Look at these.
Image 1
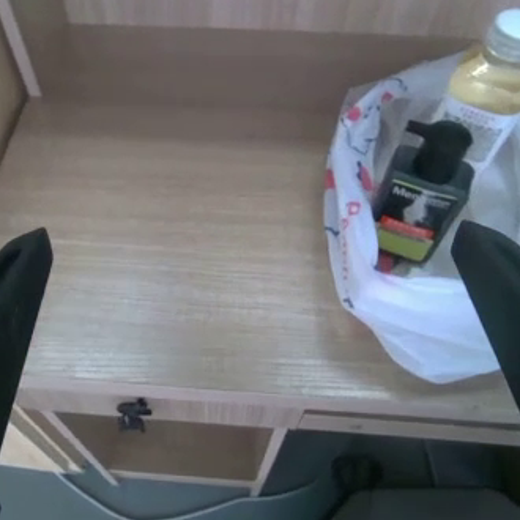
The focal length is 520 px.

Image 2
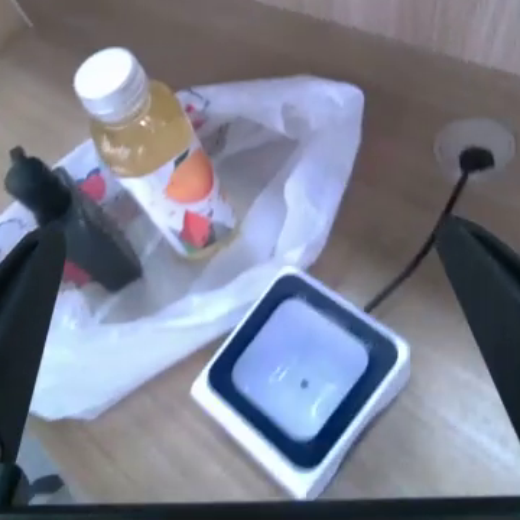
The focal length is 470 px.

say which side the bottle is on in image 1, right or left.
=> right
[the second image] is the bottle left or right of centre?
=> left
